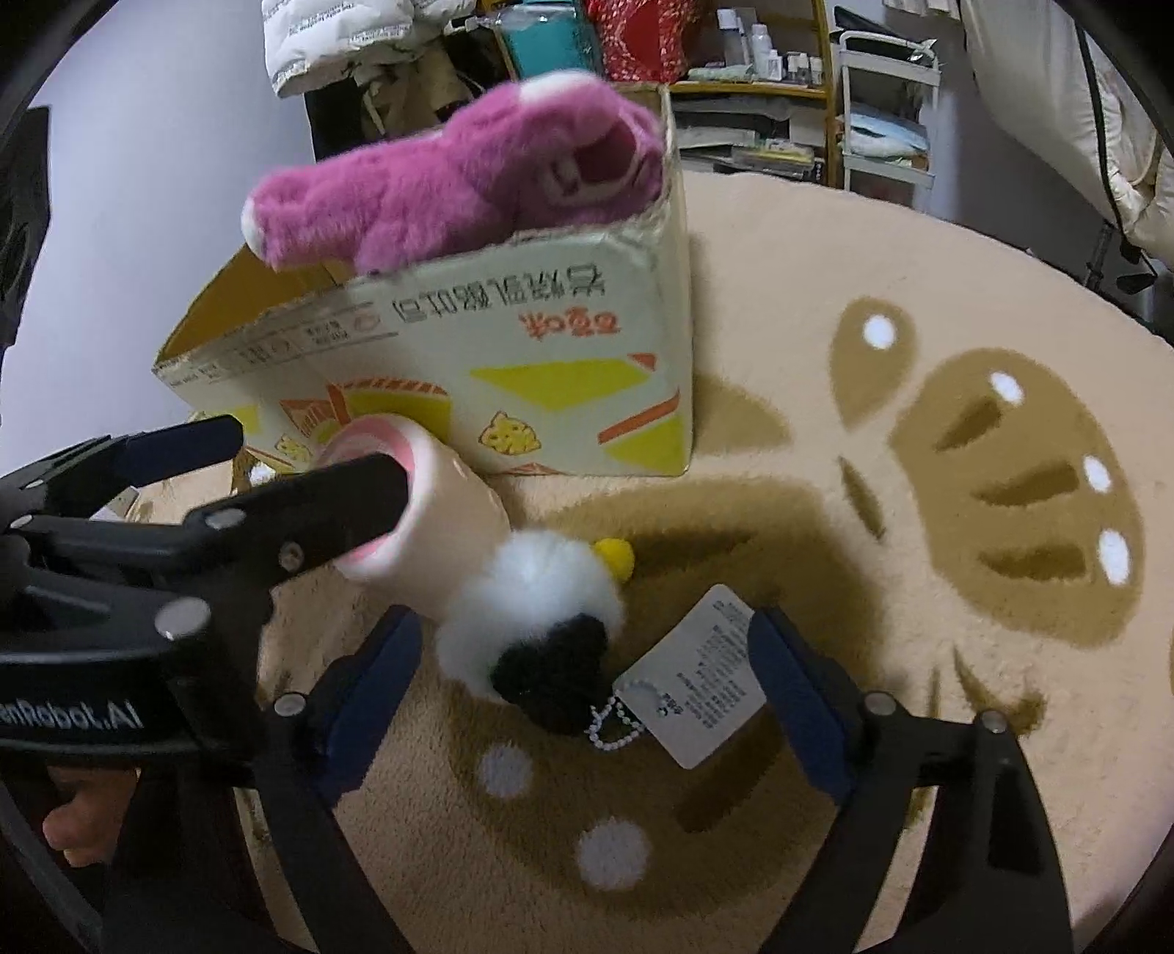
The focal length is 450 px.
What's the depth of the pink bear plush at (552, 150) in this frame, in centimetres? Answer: ~7.9 centimetres
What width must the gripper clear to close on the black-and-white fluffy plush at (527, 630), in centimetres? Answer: ~4.5 centimetres
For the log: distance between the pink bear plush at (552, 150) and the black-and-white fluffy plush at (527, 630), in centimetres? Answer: ~12.1 centimetres
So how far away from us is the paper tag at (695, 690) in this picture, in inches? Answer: ~5.2 inches
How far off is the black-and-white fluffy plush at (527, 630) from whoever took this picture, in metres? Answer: ~0.120 metres
